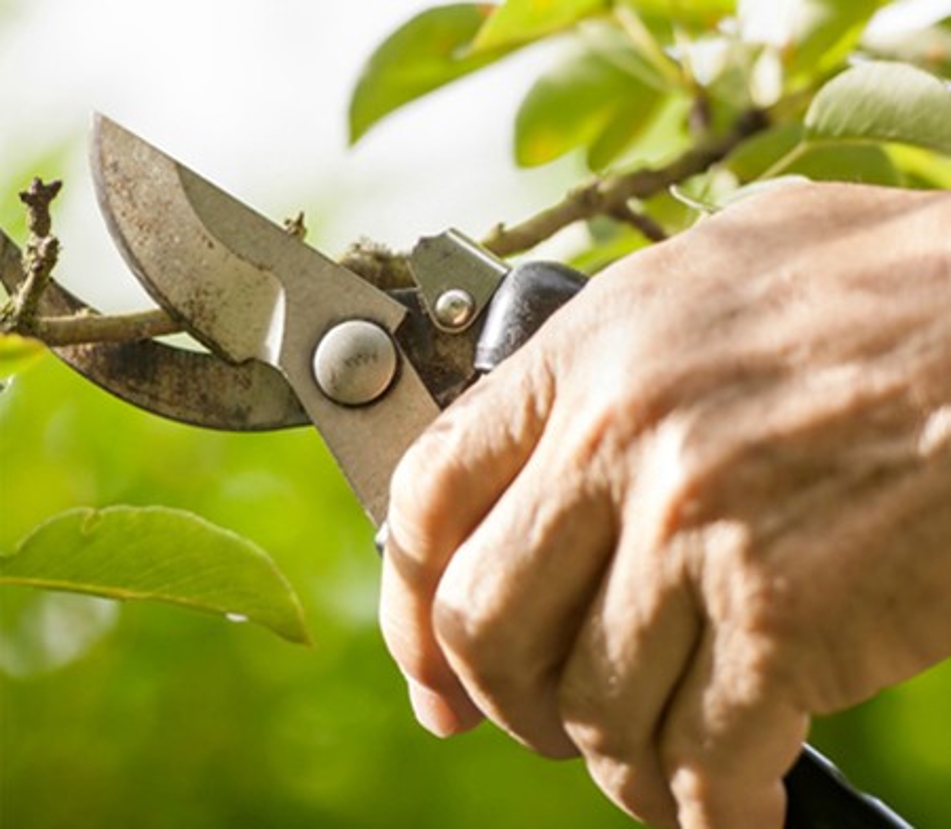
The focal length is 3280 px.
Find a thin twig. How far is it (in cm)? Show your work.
Location: (618, 191)
Edge pixels: (489, 248), (766, 123)
Size in the image = sqrt((766 - 489)^2 + (248 - 123)^2) = 304 px
Physical size ≈ 6.4 cm
Depth = focal length * physical size / size in the image = 3280 * 6.4 / 304 = 69.1 cm
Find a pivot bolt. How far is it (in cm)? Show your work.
Location: (356, 362)
Edge pixels: (332, 400), (375, 324)
Size in the image = sqrt((375 - 332)^2 + (400 - 324)^2) = 87 px
Physical size ≈ 1.6 cm
Depth = focal length * physical size / size in the image = 3280 * 1.6 / 87 = 60.3 cm
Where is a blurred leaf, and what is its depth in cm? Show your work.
Location: (584, 111)
Edge pixels: (516, 138), (647, 85)
Size in the image = sqrt((647 - 516)^2 + (138 - 85)^2) = 141 px
Physical size ≈ 3.4 cm
Depth = focal length * physical size / size in the image = 3280 * 3.4 / 141 = 79.1 cm
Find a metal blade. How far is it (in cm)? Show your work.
Location: (258, 299)
Edge pixels: (94, 138), (406, 447)
Size in the image = sqrt((406 - 94)^2 + (447 - 138)^2) = 439 px
Physical size ≈ 8.0 cm
Depth = focal length * physical size / size in the image = 3280 * 8.0 / 439 = 59.8 cm
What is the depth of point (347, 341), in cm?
59.9
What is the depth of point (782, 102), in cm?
75.9
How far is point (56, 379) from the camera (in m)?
0.980
